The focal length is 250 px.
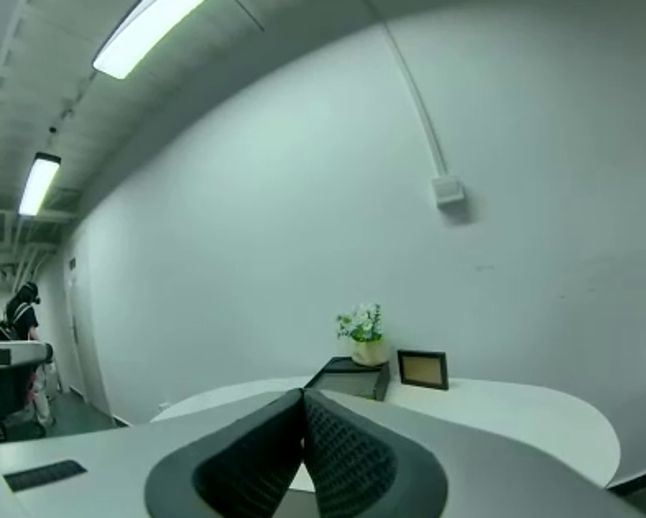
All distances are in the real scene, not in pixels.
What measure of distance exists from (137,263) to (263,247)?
114.1 cm

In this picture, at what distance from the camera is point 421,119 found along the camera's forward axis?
2.659ft

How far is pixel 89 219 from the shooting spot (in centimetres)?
197.4

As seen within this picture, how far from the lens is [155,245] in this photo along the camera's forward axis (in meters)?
1.393

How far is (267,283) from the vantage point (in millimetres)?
1035

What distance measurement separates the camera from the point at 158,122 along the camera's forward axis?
1478mm

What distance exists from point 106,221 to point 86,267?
713 millimetres

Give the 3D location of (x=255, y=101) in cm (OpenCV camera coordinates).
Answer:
(-32.7, -79.6, 111.0)

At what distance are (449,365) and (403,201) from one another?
0.577 meters

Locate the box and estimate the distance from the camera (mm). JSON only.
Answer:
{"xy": [350, 377], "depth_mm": 703}

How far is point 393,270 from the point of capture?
83.6 cm

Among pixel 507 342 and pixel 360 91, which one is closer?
pixel 507 342

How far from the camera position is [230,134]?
1.162 metres

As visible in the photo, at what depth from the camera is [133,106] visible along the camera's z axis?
4.639ft

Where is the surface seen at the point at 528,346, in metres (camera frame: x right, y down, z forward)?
(0.662, 0.269, 0.649)

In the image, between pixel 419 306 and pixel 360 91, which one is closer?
pixel 419 306

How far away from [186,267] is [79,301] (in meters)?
2.233

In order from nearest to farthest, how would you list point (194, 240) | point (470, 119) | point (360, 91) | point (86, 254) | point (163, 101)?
point (470, 119)
point (360, 91)
point (194, 240)
point (163, 101)
point (86, 254)
